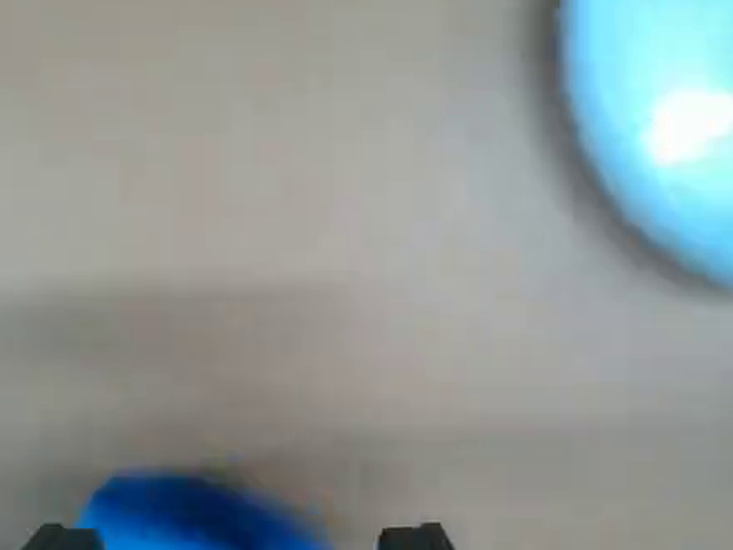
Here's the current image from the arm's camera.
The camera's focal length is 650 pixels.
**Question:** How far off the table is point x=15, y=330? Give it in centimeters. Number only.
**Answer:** 0.0

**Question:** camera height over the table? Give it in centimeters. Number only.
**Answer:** 25.4

